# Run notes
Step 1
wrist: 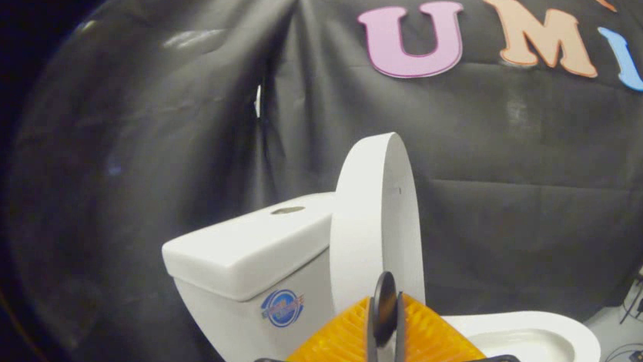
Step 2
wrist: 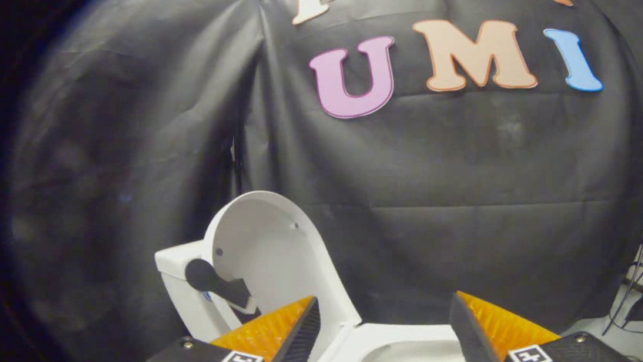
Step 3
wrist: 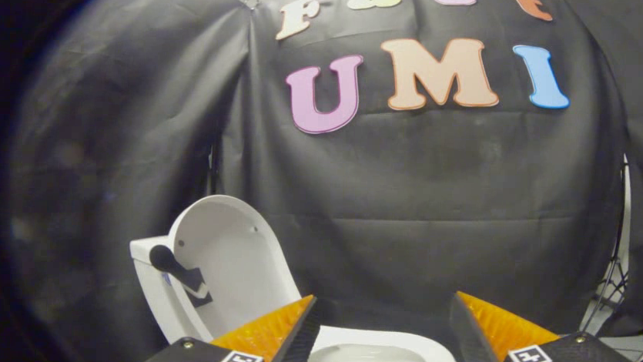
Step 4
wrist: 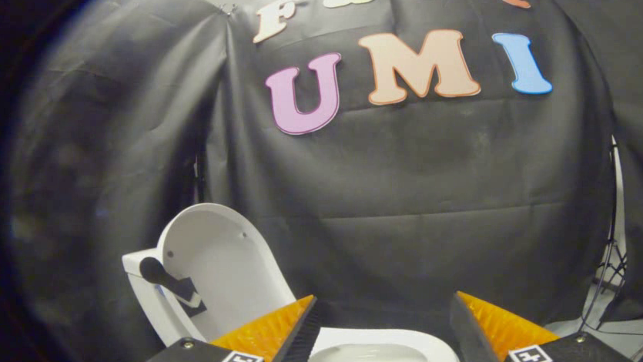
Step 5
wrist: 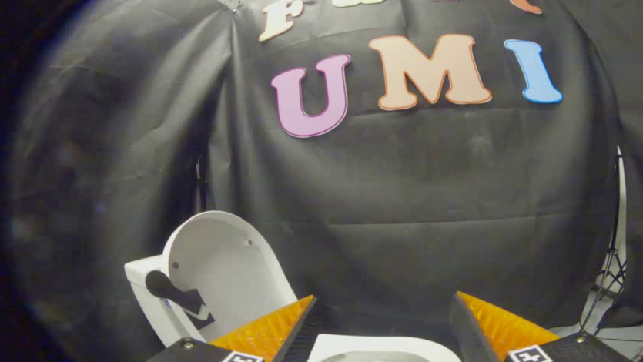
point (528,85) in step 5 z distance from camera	22.0 in
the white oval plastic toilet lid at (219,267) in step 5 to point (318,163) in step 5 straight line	19.4 in
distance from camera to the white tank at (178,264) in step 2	12.2 in
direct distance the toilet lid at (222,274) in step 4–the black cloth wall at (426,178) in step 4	24.6 in
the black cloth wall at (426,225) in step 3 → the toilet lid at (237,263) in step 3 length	21.3 in
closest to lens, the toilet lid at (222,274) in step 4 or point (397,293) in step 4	the toilet lid at (222,274) in step 4
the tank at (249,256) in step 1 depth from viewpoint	7.1 in
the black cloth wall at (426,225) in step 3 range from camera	27.1 in
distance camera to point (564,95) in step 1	16.6 in
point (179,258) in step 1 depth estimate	7.8 in
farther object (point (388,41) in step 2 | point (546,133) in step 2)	point (388,41) in step 2
